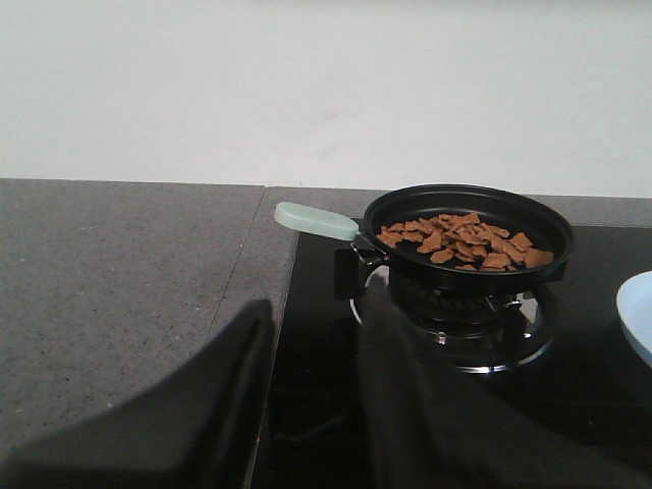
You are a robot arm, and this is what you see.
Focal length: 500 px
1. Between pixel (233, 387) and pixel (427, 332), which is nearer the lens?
pixel (233, 387)
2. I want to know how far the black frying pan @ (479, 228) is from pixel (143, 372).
approx. 0.289 meters
